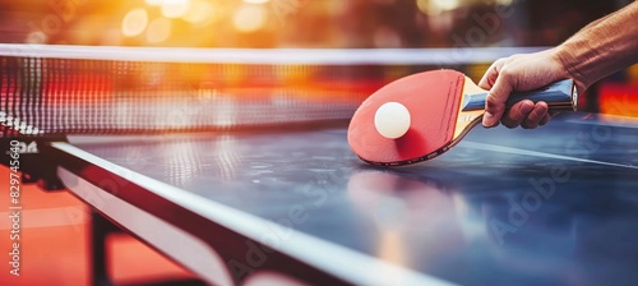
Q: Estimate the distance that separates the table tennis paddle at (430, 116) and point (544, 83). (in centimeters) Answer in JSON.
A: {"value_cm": 12.4}
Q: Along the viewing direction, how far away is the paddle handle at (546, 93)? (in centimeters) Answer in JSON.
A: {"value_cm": 110.5}
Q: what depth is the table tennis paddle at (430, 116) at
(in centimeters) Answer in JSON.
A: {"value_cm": 114.6}
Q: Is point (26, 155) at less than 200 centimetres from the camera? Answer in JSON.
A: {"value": true}
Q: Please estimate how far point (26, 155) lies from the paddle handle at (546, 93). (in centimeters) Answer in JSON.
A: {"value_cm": 73.8}
